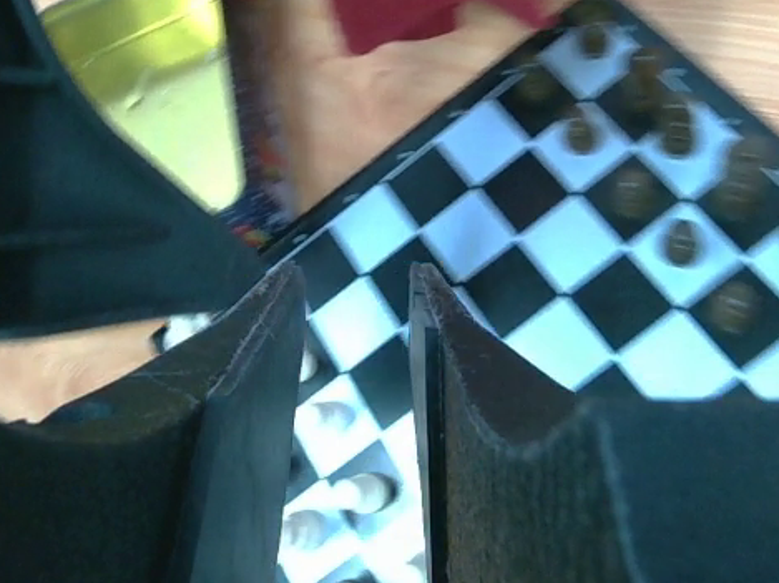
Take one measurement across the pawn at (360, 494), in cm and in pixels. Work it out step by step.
Physical span ≈ 2.6 cm
Opposite edges: (333, 494), (394, 494)
Apparent span = 394 - 333 = 61 px
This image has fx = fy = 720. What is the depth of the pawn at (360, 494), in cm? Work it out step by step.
Distance = focal length · physical span / apparent span = 720 · 2.6 / 61 = 30.7 cm
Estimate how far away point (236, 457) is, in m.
0.084
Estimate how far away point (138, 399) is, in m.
0.078
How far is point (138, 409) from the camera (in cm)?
7.5
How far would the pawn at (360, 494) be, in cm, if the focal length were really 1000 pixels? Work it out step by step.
Distance = focal length · physical span / apparent span = 1000 · 2.6 / 61 = 42.6 cm
